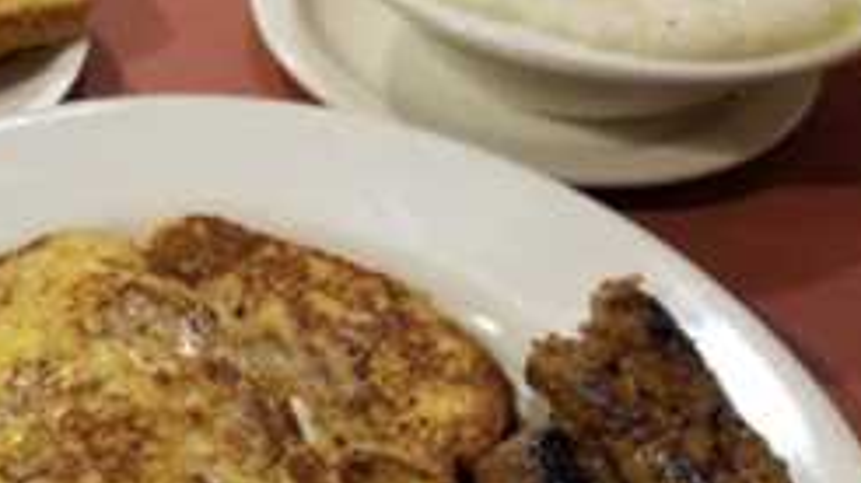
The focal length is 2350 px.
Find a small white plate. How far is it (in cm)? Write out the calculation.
Location: (484, 89)
Opposite edges: (253, 12), (764, 152)
Span in the image = sqrt((764 - 253)^2 + (152 - 12)^2) = 530 px
Real span: about 12.6 cm
Depth = focal length * real span / span in the image = 2350 * 12.6 / 530 = 55.9 cm
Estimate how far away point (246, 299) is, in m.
0.481
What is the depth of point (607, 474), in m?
0.438
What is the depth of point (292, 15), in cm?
57.5
